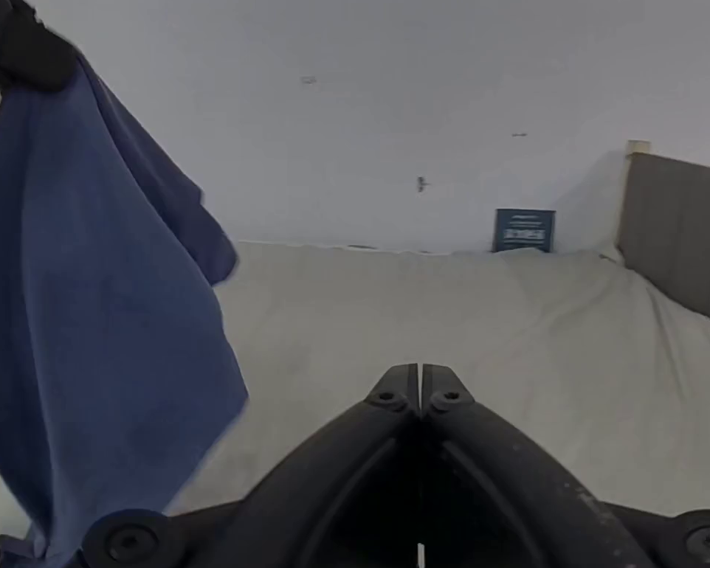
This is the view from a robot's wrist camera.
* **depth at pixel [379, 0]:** 37.9 inches
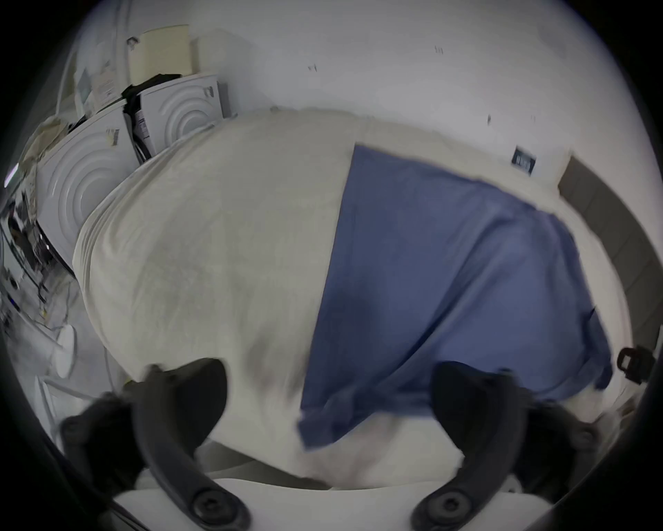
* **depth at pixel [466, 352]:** 5.7 inches
